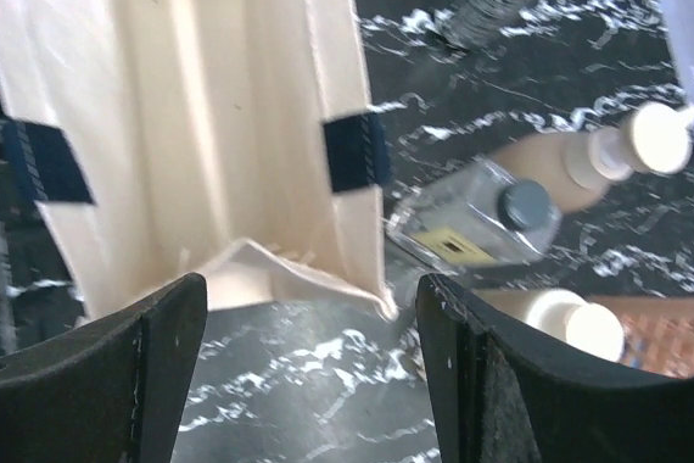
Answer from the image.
how wide would u say the dark cap is
No need to be exact.
Answer:
Roughly 4 cm
Can you tell how far the white-capped bottle located at (582,323) is from the camera? No need to be exact.
Answer:
Roughly 34 cm
How far back from the lens is the tan bottle located at (576,165)? No need to be exact.
Answer:
Roughly 37 cm
